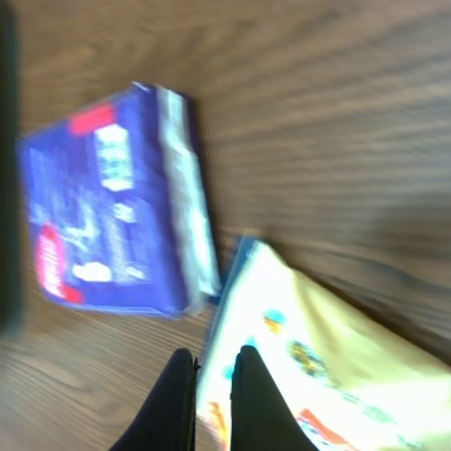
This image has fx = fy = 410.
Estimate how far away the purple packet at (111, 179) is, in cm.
23.1
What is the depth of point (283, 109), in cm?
22.5
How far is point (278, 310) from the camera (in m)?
0.209
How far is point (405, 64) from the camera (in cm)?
18.7
